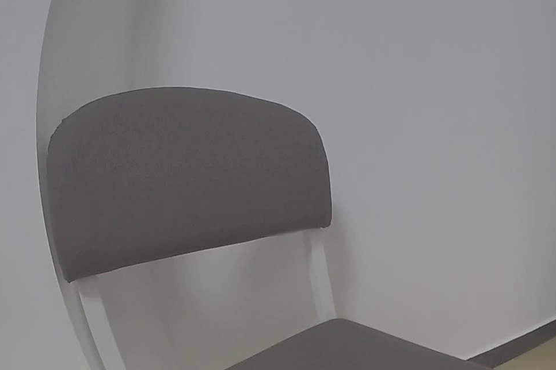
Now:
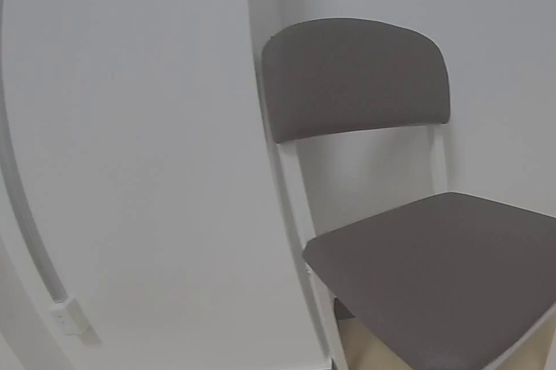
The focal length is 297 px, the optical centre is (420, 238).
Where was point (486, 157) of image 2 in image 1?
[389, 257]
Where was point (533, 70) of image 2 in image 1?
[443, 149]
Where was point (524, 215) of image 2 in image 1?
[434, 365]
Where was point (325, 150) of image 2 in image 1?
[179, 258]
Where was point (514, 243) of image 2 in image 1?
out of view
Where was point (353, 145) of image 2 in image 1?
[215, 252]
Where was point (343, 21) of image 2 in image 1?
[173, 91]
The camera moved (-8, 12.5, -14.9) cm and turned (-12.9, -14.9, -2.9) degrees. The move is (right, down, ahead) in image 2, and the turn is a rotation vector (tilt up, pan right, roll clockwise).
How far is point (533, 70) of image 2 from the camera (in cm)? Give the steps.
Same point in image 1: (443, 149)
Lens distortion: too large to triangulate
Estimated depth ≈ 75.0 cm
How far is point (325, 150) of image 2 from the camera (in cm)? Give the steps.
Same point in image 1: (179, 258)
Lens distortion: too large to triangulate
Estimated depth ≈ 71.4 cm
